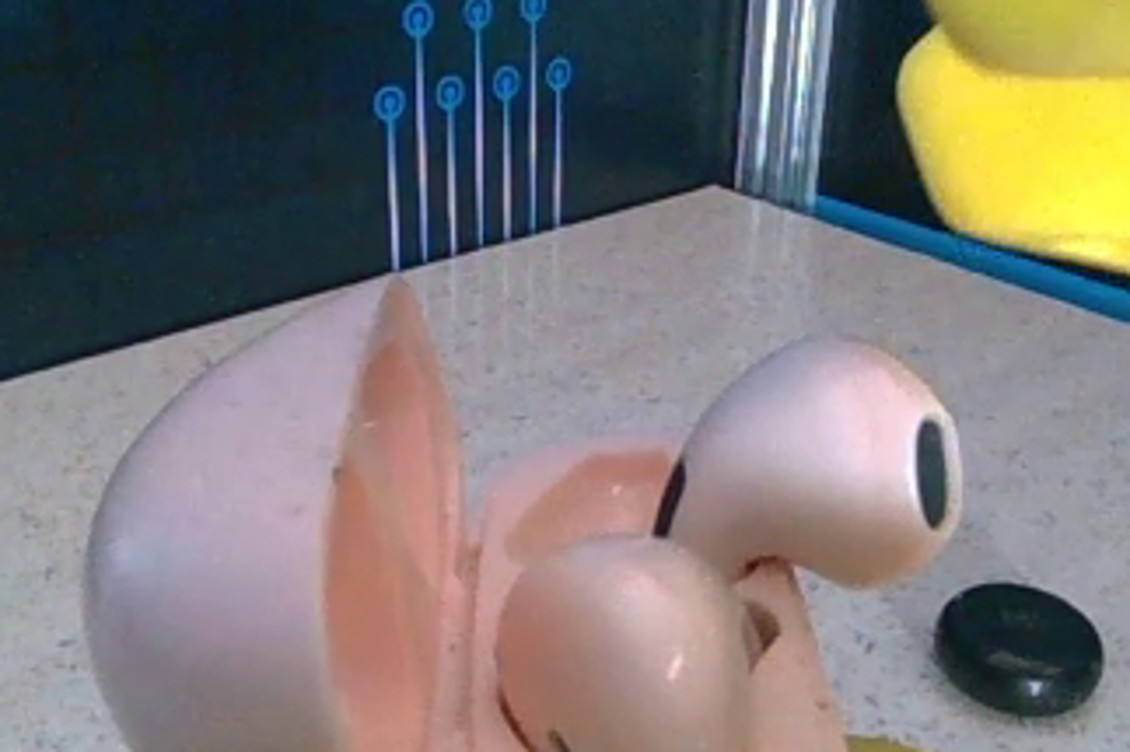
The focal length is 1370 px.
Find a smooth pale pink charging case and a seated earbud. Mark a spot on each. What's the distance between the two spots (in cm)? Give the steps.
Smooth pale pink charging case: at (288, 592), depth ≈ 5.9 cm
Seated earbud: at (624, 673), depth ≈ 6.5 cm
Difference across the image ≈ 1.5 cm
Depth difference = 6.5 - 5.9 = 0.6 cm
Straight-line distance = sqrt(difference across the image^2 + depth difference^2) = sqrt(1.5^2 + 0.6^2) = 1.6 cm
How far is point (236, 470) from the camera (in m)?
0.07
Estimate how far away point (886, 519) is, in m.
0.08
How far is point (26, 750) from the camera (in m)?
0.36
